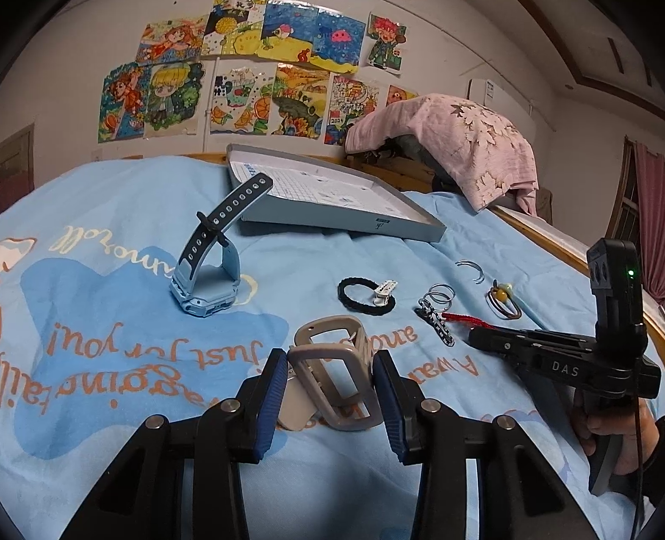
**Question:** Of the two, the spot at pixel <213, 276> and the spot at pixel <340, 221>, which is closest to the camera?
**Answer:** The spot at pixel <213, 276>.

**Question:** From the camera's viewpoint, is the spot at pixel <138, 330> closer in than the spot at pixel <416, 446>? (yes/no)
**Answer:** No.

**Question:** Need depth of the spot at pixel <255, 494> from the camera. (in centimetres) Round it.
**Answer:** 7 centimetres.

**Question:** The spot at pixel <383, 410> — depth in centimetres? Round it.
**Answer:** 9 centimetres.

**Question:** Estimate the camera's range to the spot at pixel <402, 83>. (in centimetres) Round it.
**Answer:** 112 centimetres.

